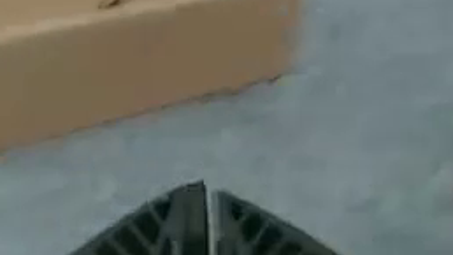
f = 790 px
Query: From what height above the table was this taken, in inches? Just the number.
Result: 10.6
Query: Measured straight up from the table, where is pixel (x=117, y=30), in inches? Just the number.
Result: 2.3
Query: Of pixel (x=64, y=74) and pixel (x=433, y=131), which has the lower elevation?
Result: pixel (x=433, y=131)
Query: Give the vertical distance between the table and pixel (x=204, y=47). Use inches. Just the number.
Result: 1.4
